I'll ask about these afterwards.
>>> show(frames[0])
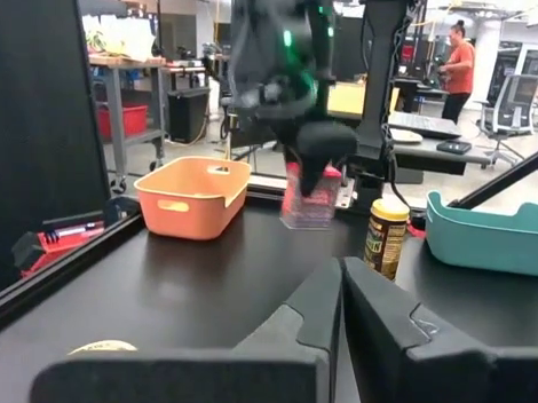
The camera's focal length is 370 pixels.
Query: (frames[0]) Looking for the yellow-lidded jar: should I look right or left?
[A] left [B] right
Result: B
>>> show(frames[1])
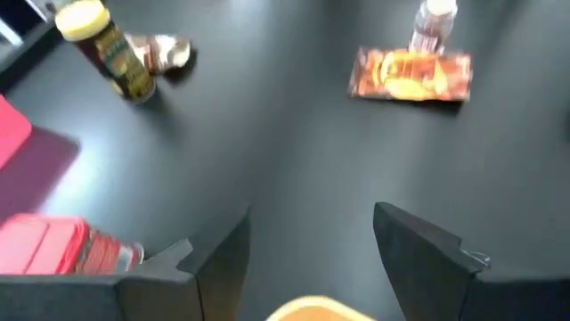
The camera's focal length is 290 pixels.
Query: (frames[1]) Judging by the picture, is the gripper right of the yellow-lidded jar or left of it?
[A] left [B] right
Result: B
